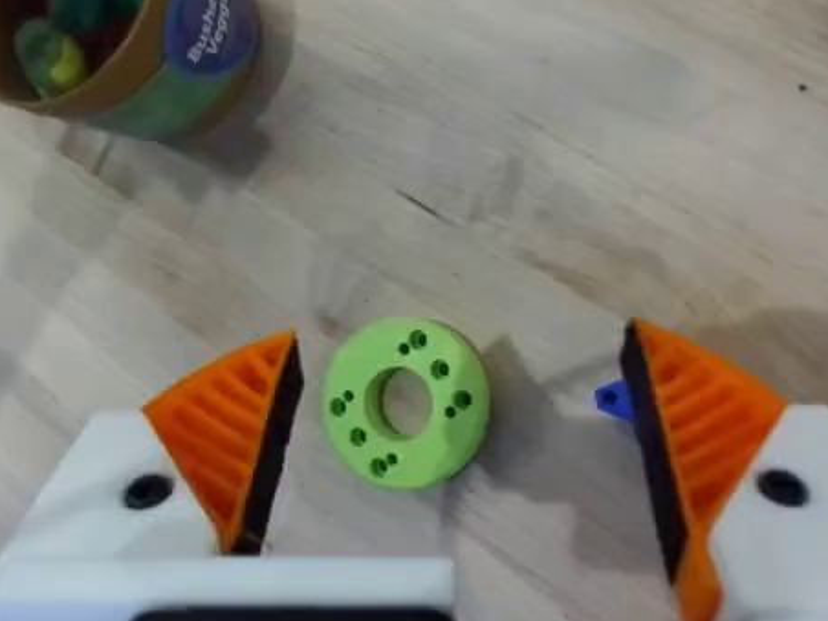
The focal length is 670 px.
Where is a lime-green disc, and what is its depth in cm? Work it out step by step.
Pixel: (405, 343)
Edges: (405, 319), (405, 488)
Size in pixels = 488 − 319 = 169 px
Actual size ≈ 8.6 cm
Distance from the camera = focal length × actual size ÷ size in pixels = 670 × 8.6 ÷ 169 = 34.1 cm
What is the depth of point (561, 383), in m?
0.339
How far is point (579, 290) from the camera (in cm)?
33.9
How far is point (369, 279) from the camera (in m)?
0.376
